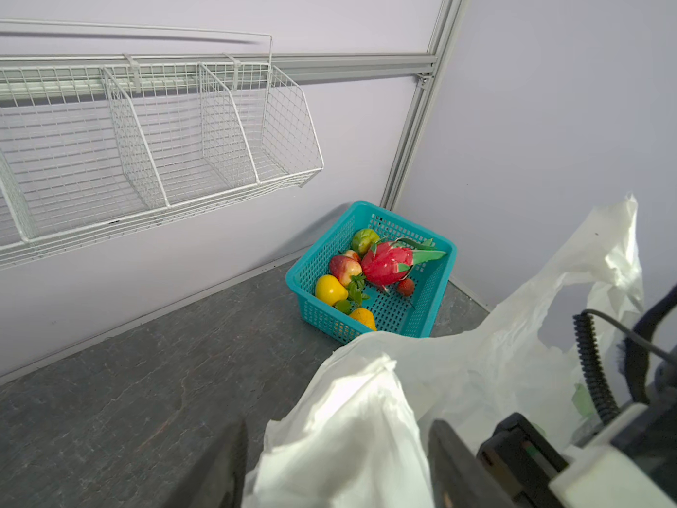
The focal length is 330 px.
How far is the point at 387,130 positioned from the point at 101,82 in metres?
0.604

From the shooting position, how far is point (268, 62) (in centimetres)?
47.5

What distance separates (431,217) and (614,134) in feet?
1.328

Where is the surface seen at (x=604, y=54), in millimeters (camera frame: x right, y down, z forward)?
(451, -317, 575)

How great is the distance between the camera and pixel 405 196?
0.950 metres

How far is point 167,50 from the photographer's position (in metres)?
0.400

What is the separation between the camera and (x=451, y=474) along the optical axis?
7.7 cm

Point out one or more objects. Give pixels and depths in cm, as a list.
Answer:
- teal basket (327,317): 59.1 cm
- dragon fruit (385,264): 70.0 cm
- strawberry (407,288): 73.8 cm

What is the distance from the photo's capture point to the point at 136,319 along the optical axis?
1.918ft

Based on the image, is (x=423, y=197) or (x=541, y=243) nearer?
(x=541, y=243)

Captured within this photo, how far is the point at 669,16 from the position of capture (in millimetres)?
512

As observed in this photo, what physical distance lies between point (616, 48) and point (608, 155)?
163 millimetres

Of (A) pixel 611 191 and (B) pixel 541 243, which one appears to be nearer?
(A) pixel 611 191

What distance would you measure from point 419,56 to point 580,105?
12.45 inches

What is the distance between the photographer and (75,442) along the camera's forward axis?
431mm

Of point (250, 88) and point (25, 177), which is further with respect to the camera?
point (250, 88)

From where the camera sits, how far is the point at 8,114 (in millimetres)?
335

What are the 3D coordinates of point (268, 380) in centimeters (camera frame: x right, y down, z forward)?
(-11.9, 20.0, 55.0)
